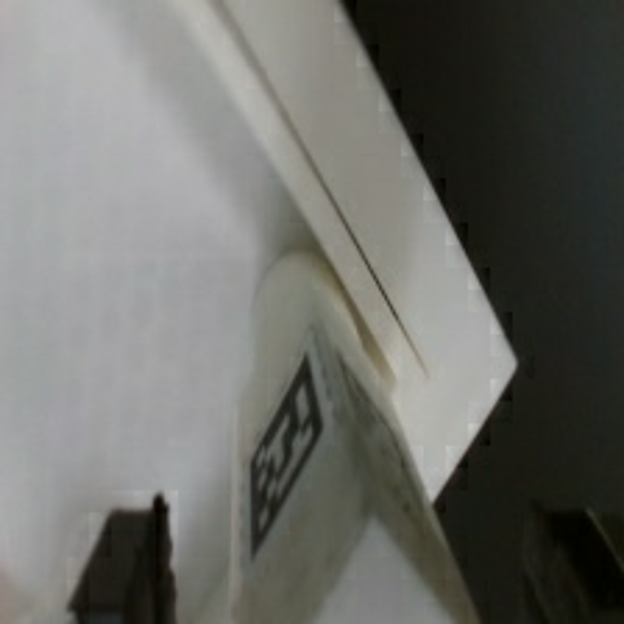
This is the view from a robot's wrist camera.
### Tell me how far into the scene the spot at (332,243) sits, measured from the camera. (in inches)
approx. 4.8 inches

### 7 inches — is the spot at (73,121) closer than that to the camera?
yes

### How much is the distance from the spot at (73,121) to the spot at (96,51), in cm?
approx. 1.3 centimetres

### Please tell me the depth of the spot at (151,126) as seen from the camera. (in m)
approx. 0.134 metres

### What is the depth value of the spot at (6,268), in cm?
approx. 13.4 centimetres

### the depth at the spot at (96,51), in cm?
approx. 12.7 centimetres

